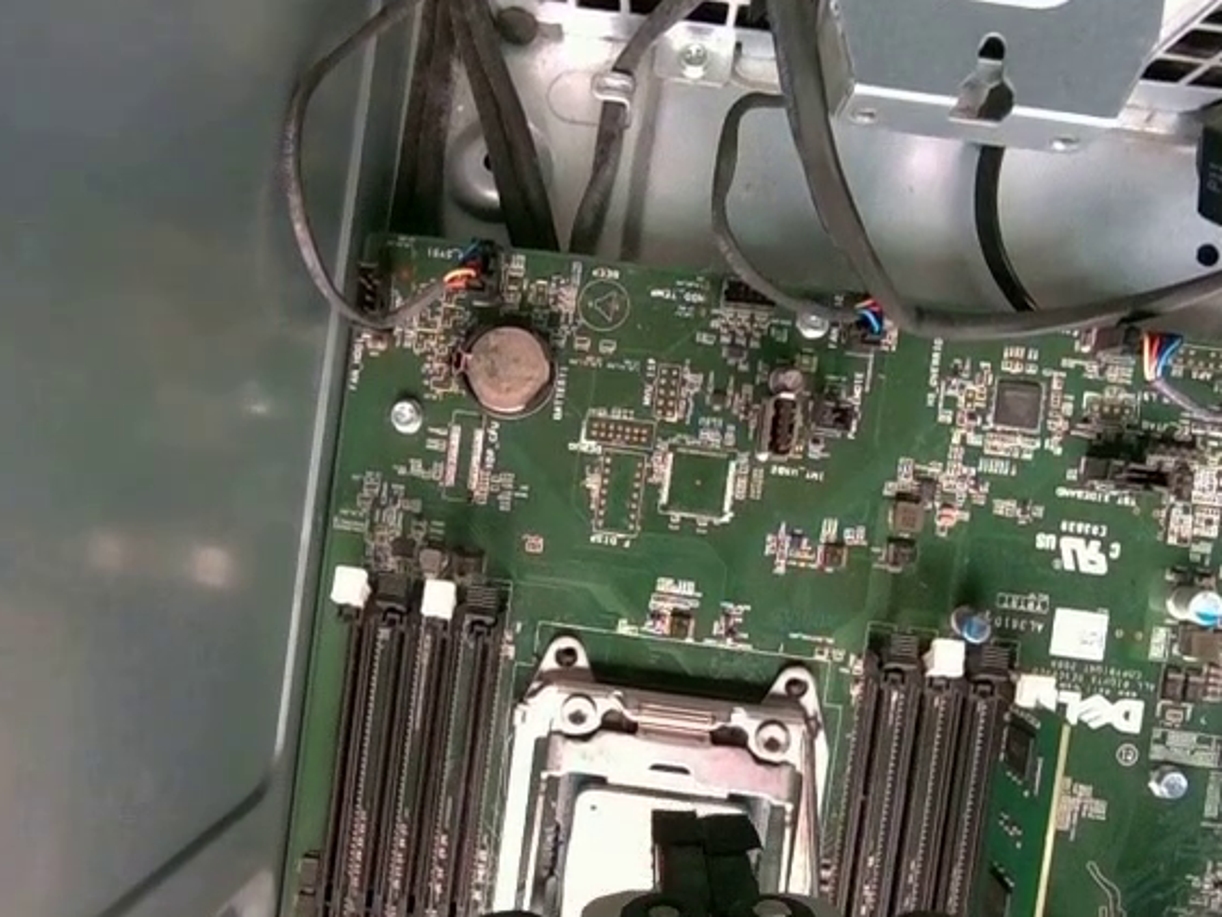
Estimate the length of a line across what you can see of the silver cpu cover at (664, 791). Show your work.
Physical span ≈ 7.6 cm
Edge pixels: (506, 776), (818, 807)
Apparent span = √((818 − 506)² + (807 − 776)²) = 314 px
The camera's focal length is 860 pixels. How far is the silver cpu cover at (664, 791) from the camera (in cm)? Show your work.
Distance = focal length × physical span ÷ apparent span = 860 × 7.6 ÷ 314 = 20.8 cm
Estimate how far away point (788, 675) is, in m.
0.21
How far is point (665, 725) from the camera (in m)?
0.20
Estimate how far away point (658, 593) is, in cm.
20.8
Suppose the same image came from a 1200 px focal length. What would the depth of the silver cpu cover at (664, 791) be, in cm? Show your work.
Distance = focal length × physical span ÷ apparent span = 1200 × 7.6 ÷ 314 = 29.0 cm
